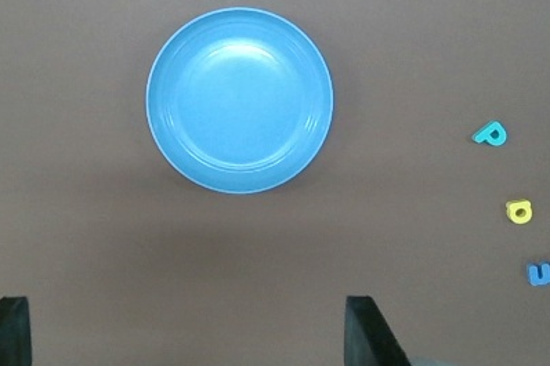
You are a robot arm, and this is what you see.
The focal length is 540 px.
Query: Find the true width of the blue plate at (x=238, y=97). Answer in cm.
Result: 19.5 cm
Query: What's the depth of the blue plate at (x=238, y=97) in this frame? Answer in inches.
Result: 23.0 in
